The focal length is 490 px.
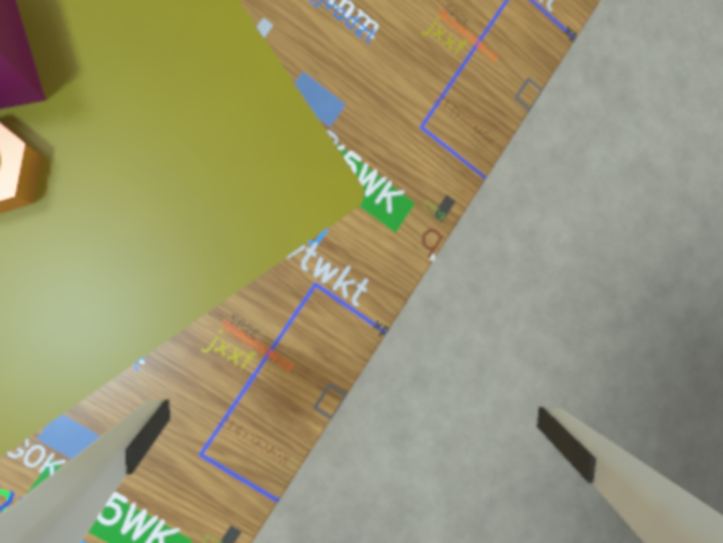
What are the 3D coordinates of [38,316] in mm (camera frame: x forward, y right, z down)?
(215, -148, 20)

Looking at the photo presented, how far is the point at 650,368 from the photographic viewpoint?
4.414 ft

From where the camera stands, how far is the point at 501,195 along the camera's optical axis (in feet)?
4.083

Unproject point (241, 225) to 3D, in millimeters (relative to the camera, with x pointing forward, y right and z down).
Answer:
(241, -60, -23)

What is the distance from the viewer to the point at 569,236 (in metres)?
1.292

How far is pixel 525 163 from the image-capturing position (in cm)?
126.5

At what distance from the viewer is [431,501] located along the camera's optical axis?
3.841 ft

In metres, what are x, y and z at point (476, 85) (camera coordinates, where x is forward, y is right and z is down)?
(0.278, 0.062, -0.102)

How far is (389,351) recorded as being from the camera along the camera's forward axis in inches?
45.45

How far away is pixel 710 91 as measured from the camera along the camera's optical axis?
4.670 ft

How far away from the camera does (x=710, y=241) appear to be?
1409 millimetres

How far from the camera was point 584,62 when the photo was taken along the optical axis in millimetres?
1319
